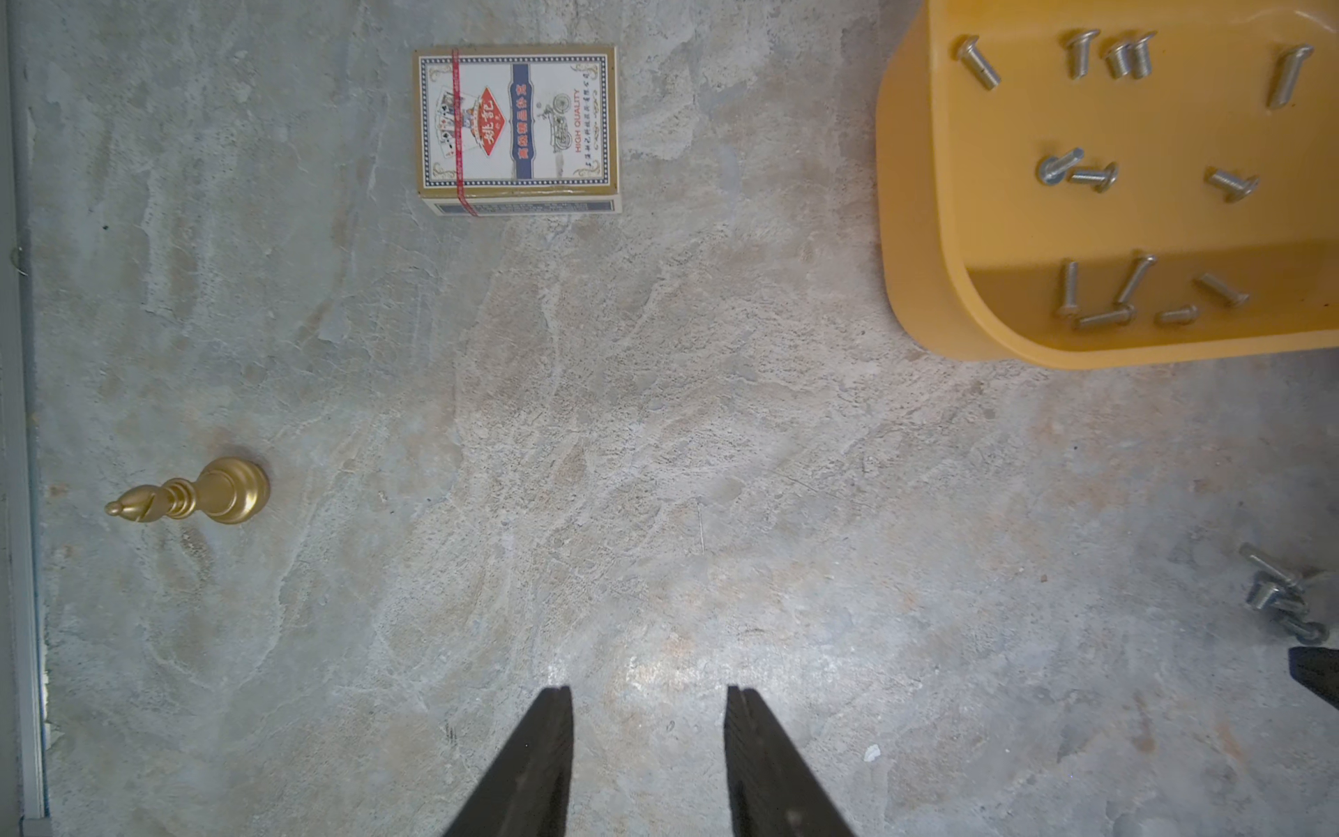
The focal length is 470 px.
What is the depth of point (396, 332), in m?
0.221
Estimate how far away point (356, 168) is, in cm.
21.8
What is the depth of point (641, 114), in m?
0.218
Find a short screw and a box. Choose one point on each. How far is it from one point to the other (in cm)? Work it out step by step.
Short screw: at (969, 54), depth ≈ 20.9 cm
Box: at (527, 152), depth ≈ 20.0 cm
Difference across the image ≈ 20.1 cm
Depth difference = 20.9 - 20.0 = 0.9 cm
Distance = √(difference across the image² + depth difference²) = √(20.1² + 0.9²) = 20.1 cm
